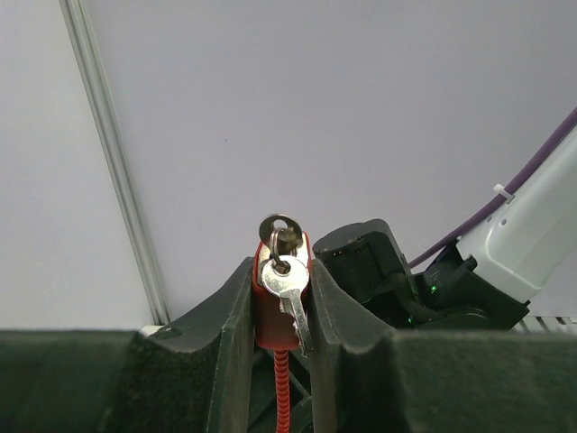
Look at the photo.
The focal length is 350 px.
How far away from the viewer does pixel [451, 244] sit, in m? About 0.313 m from the camera.
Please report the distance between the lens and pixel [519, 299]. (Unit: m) 0.258 m, roughly.
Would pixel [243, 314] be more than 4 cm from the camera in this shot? yes
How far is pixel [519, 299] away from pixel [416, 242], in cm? That's roughly 36.9 cm.
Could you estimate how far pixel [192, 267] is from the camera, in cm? Maybe 77.2 cm.
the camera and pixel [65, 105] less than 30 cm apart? no
